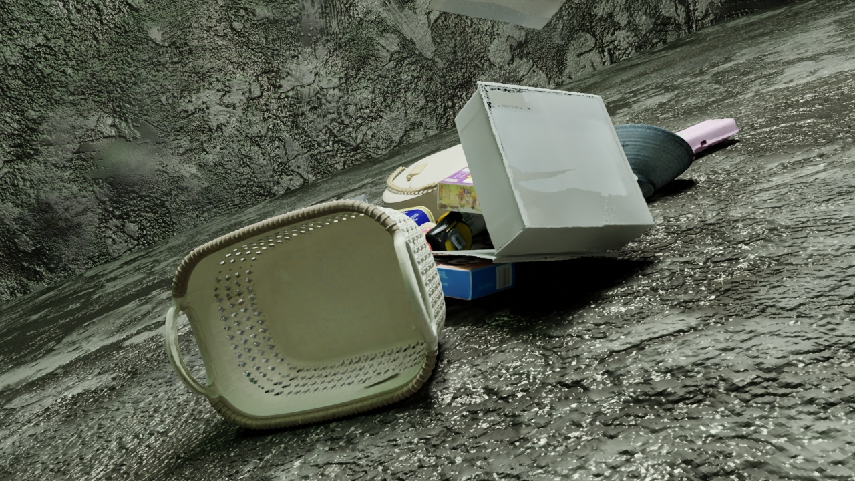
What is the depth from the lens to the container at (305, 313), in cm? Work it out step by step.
Edges: (167, 313), (446, 313)
Physical span across the line of sight ~ 26.3 cm
Span in the image = 446 - 167 = 279 px
Focal length ~ 610 px
Depth = focal length * physical span / span in the image = 610 * 26.3 / 279 = 57.5 cm
